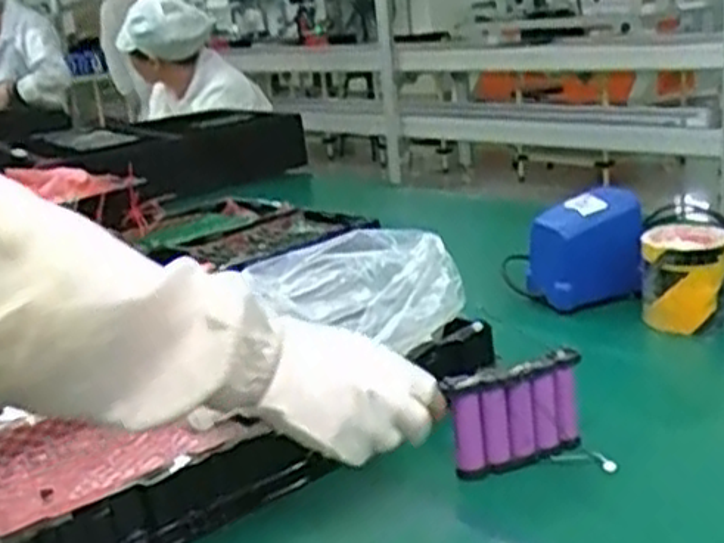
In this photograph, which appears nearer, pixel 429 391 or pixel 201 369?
pixel 201 369

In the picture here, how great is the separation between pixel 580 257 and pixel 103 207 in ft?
2.367

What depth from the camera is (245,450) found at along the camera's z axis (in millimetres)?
712

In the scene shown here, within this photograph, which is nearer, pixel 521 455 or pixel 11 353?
pixel 11 353

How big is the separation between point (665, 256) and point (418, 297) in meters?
0.312

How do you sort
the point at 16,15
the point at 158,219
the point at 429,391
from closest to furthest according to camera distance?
the point at 429,391 → the point at 158,219 → the point at 16,15

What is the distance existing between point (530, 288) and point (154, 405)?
0.632 m

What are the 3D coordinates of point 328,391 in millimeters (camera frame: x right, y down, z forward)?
(-23, 81, 634)

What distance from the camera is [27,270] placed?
1.674 feet

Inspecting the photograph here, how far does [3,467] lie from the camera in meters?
0.769

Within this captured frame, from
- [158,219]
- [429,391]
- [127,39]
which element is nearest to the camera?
[429,391]

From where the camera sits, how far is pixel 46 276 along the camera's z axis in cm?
51.0

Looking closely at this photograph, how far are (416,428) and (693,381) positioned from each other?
16.05 inches

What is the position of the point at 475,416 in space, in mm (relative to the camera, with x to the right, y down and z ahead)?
(88, 112, 730)

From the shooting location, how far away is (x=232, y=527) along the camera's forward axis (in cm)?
69.8

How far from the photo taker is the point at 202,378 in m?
0.570

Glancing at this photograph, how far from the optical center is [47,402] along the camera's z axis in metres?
0.546

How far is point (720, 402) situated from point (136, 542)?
0.537 meters

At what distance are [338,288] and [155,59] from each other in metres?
1.665

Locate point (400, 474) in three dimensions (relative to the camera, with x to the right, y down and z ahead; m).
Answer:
(0.031, 0.161, 0.752)

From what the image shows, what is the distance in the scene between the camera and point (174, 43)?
7.536 ft

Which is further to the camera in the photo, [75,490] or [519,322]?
[519,322]

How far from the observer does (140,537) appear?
66.2 centimetres
